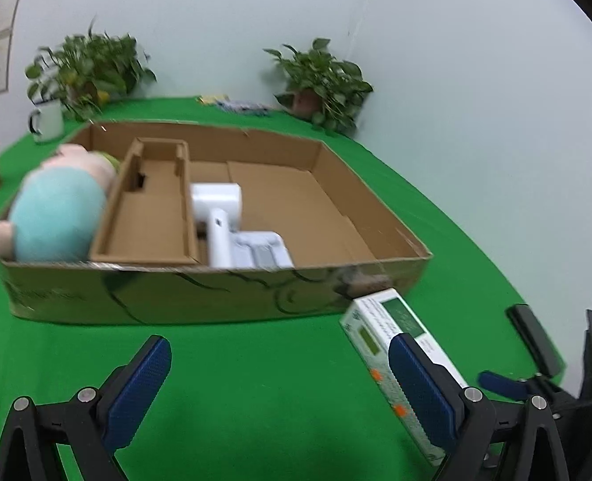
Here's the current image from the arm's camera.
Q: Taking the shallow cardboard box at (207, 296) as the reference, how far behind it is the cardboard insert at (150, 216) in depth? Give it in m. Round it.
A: 0.05 m
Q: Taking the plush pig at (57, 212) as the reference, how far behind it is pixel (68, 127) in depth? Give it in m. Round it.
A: 0.41 m
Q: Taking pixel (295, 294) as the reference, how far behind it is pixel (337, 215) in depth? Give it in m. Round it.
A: 0.21 m
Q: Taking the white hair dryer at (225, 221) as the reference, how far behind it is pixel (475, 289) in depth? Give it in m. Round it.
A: 0.13 m
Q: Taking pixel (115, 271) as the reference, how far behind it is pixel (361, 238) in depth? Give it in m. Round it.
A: 0.24 m
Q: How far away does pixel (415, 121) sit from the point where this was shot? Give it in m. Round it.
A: 0.79 m
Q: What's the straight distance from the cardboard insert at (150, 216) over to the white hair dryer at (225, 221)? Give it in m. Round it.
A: 0.08 m
